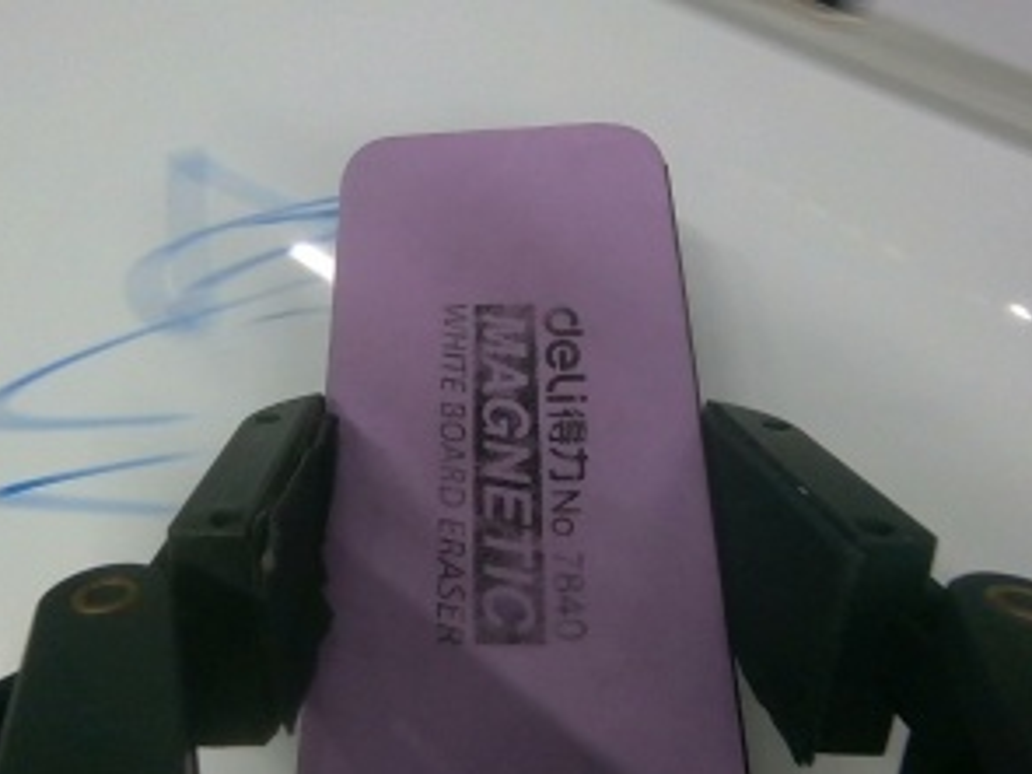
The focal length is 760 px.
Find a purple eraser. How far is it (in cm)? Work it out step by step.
Pixel: (522, 705)
Edges: (337, 483), (704, 483)
Size in the image = 704 - 337 = 367 px
True size ≈ 4.1 cm
Distance from the camera = focal length · true size / size in the image = 760 · 4.1 / 367 = 8.5 cm
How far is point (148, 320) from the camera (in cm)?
14.5
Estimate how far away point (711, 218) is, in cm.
14.3
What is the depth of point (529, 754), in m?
0.077
